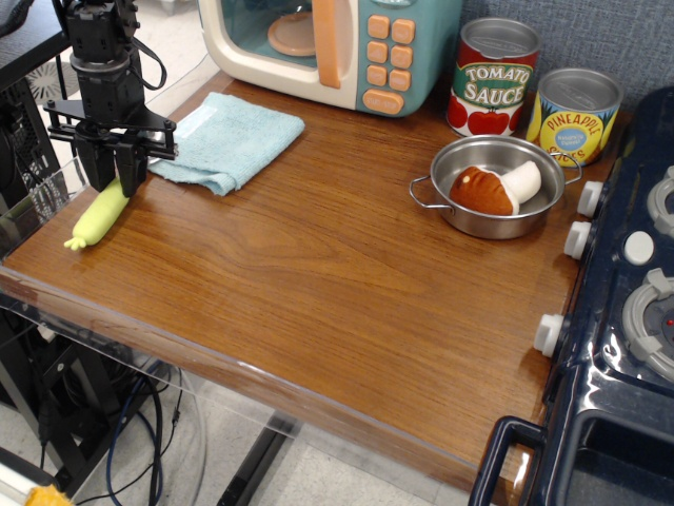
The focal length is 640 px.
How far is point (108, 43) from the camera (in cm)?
43.3
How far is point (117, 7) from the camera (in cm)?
41.9
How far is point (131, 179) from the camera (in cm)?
49.8
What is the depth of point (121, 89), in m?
0.46
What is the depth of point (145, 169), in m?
0.52
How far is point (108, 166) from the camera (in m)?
0.52
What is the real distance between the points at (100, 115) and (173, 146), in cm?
5.5
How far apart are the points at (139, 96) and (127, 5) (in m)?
0.07
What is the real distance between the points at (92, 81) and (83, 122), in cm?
4.8
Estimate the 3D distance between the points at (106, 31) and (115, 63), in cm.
2.4
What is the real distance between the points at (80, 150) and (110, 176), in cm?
4.1
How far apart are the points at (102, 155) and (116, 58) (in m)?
0.09
